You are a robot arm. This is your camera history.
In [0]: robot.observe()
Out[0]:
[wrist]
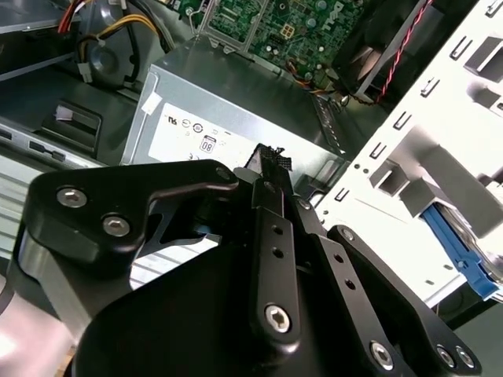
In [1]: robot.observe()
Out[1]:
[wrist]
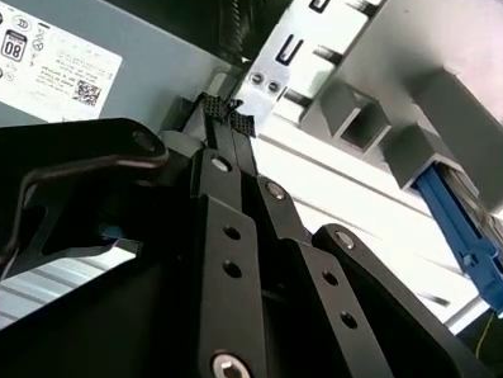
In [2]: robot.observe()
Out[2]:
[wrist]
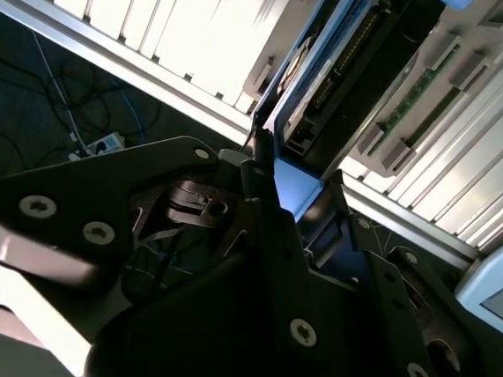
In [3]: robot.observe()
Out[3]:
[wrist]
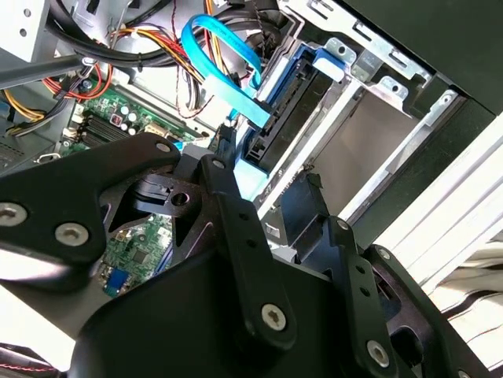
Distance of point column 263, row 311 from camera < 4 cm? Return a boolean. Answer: False
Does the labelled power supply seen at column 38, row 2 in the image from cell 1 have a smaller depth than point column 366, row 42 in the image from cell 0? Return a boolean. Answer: True
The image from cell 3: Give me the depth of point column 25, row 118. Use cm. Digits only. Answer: 32.9
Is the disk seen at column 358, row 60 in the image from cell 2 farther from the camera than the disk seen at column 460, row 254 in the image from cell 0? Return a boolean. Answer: False
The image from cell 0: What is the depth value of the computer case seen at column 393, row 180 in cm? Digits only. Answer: 36.4
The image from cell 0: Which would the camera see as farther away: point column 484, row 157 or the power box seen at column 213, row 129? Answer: point column 484, row 157
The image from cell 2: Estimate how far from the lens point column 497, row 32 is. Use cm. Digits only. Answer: 31.3
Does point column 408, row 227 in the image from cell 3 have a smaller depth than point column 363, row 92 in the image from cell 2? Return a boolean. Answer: False
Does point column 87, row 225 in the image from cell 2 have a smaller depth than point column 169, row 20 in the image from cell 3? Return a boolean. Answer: True
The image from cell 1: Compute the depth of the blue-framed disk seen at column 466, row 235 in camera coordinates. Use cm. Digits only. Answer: 32.1
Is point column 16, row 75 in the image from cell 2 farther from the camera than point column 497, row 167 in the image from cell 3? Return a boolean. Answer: True
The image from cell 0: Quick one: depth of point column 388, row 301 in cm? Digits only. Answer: 9.5
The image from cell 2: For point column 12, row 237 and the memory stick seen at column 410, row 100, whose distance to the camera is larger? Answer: memory stick seen at column 410, row 100
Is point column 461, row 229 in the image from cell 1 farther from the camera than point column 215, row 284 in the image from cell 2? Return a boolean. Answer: True
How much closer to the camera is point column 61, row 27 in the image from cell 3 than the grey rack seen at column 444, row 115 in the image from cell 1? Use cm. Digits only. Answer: 14.1
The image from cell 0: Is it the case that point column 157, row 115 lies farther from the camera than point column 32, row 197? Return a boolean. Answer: True
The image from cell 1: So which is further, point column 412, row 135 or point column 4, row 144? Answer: point column 412, row 135
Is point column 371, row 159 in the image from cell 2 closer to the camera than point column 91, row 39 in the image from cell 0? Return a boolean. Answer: False
